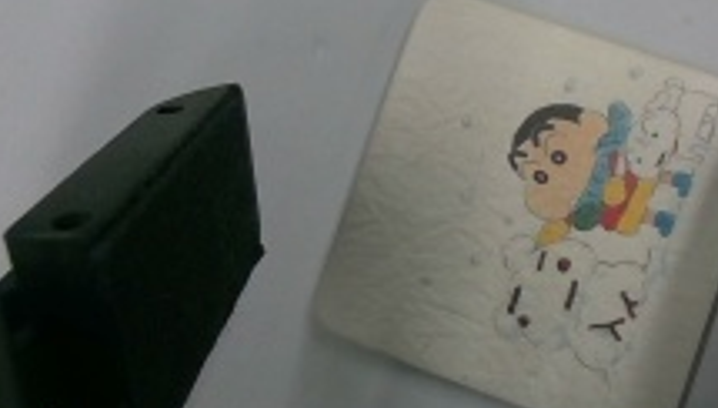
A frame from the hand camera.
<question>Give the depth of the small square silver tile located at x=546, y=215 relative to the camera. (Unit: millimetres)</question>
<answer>112mm</answer>
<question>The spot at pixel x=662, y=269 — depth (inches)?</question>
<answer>4.2in</answer>
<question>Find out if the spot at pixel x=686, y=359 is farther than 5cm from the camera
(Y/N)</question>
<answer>Y</answer>
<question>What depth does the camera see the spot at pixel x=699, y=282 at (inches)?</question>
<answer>4.2in</answer>
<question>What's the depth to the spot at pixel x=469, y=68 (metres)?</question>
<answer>0.115m</answer>
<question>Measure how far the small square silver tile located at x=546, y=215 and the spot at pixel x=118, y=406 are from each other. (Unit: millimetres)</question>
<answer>66mm</answer>
